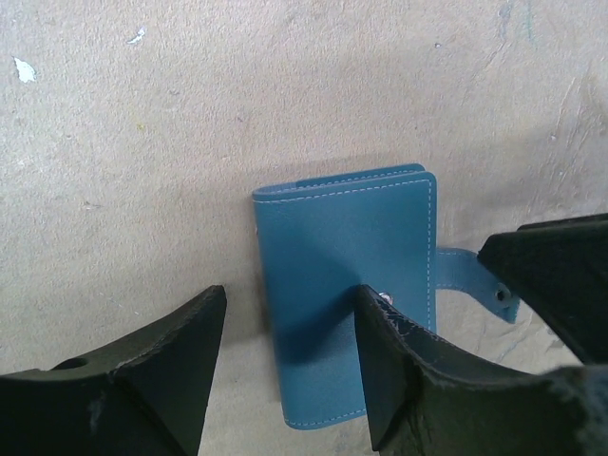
Am I right that the surface at [543, 101] is closer to the camera than the surface at [11, 233], or not? Answer yes or no.
no
Along the viewing direction, how far away is the surface at [463, 408]? In metres, please. Leave out the unit.
0.050
depth from camera for the surface at [499, 182]
In metres, please. Leave out the unit.
0.180
Is the surface at [344, 177] more than 0.1 m from where the picture was taken? Answer yes or no.
yes
What is the true 3D distance from the surface at [11, 233] to the surface at [29, 220]? In metres, please. Leave out the unit.
0.007
